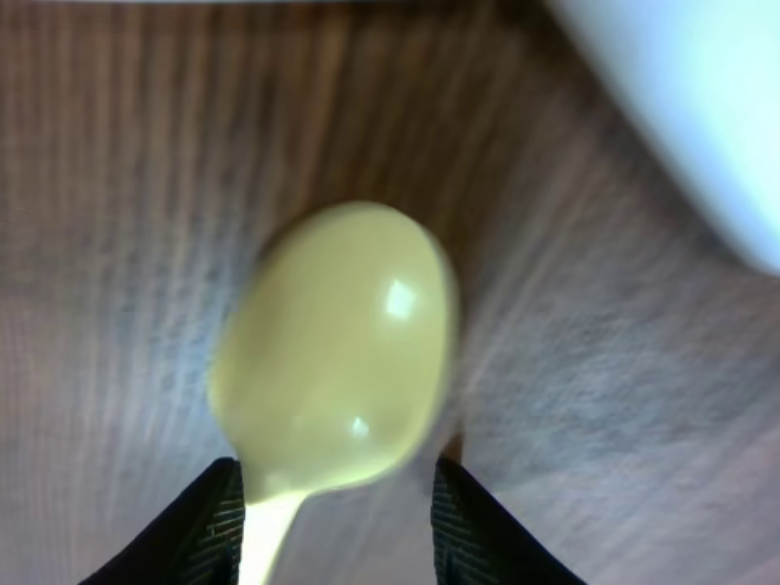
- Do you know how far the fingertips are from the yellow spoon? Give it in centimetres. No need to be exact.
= 3
